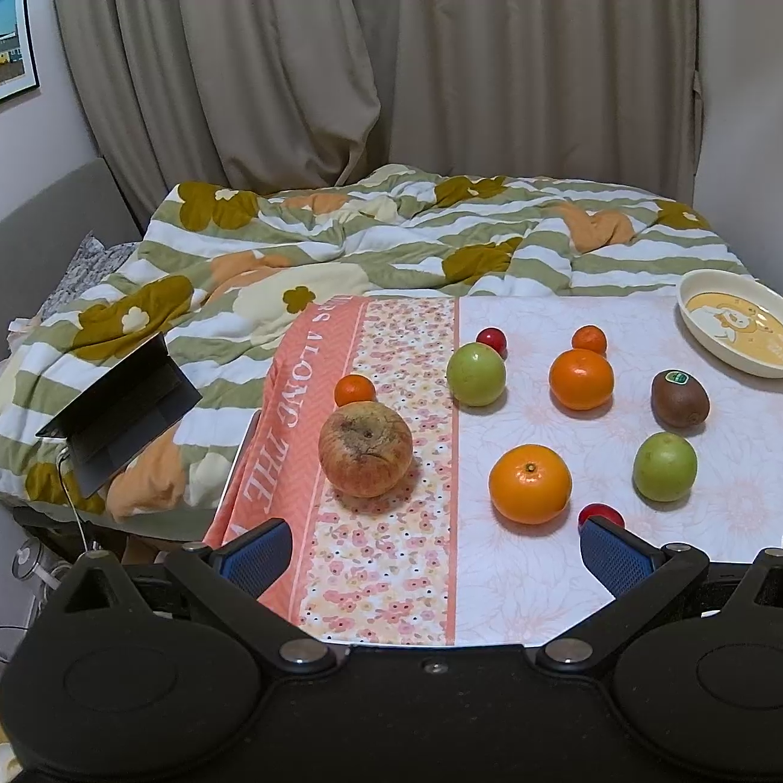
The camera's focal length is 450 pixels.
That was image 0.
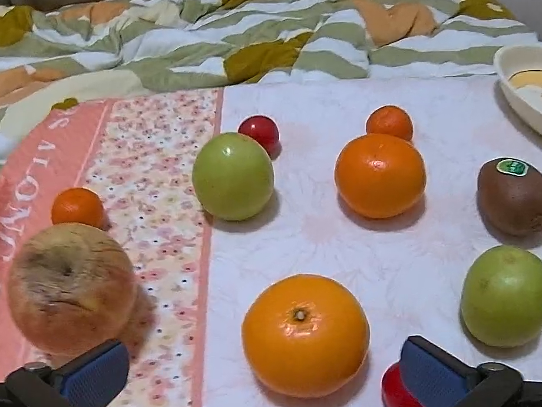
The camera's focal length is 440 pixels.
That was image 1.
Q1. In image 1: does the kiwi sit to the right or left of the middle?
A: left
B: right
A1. B: right

